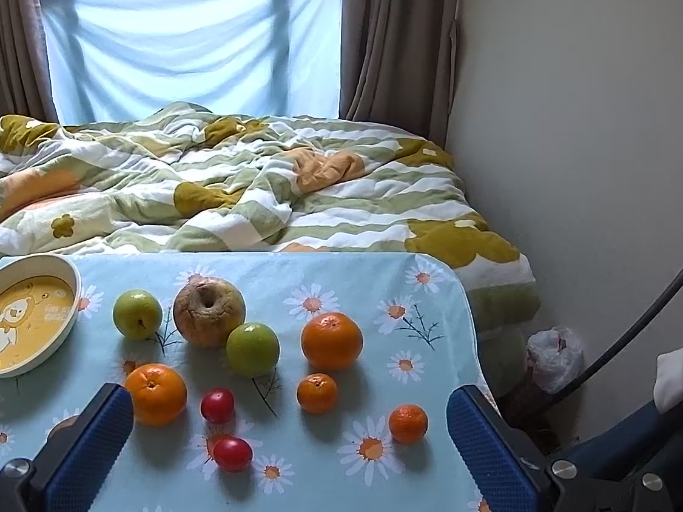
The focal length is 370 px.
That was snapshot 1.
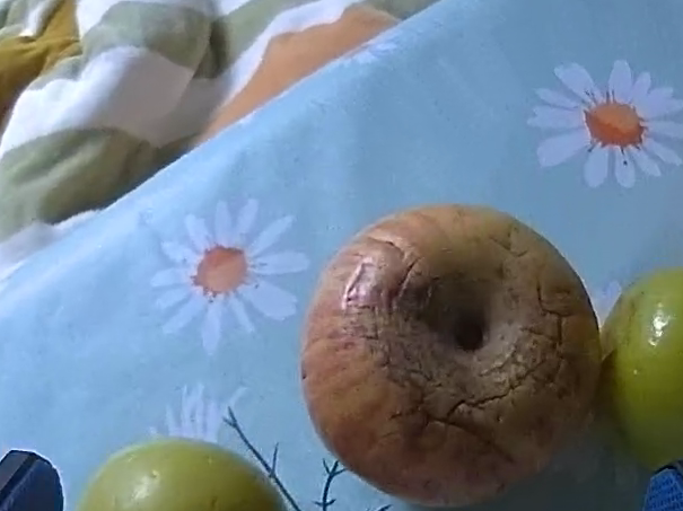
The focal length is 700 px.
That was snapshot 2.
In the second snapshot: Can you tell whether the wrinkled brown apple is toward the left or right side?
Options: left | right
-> right
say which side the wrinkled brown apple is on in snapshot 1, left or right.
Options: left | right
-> left
